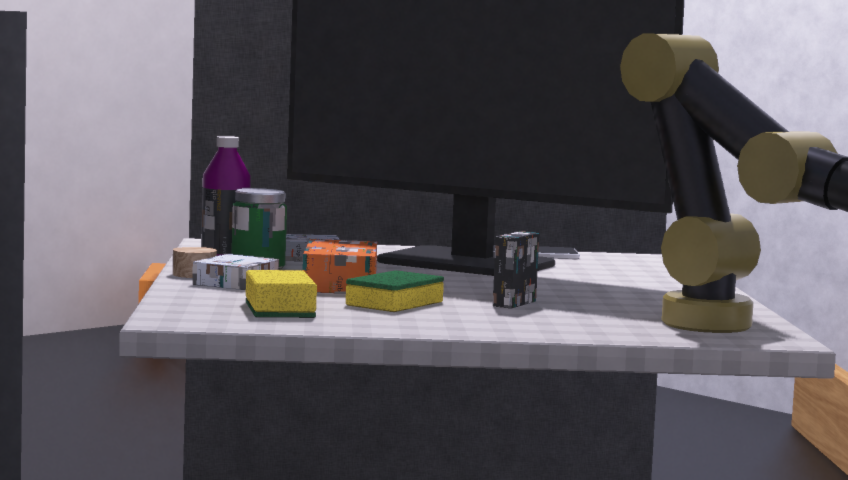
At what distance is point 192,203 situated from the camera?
113.80 inches

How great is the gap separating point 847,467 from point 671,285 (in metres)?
2.122

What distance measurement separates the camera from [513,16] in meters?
2.421

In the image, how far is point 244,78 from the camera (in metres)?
2.869

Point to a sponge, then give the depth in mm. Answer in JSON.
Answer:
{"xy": [394, 291], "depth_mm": 2047}

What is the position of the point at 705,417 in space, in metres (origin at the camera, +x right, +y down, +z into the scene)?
(0.788, 0.497, 4.899)

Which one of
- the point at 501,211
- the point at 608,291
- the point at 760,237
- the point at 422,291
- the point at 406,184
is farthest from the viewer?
the point at 760,237

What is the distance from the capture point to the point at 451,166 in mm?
2485

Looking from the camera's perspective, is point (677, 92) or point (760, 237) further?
point (760, 237)

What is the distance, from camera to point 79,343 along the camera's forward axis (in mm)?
5607

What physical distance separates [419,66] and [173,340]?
0.764 metres

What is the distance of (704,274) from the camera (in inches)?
78.51

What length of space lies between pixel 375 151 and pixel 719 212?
672 millimetres

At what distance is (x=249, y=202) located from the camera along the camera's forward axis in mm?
2322

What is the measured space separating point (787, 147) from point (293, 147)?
2.955ft

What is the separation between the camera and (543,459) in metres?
2.976

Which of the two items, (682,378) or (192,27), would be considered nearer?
(682,378)

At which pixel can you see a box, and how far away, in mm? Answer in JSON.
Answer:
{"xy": [229, 270], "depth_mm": 2175}

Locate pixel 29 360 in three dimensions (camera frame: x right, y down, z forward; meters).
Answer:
(-1.196, 0.365, 5.304)
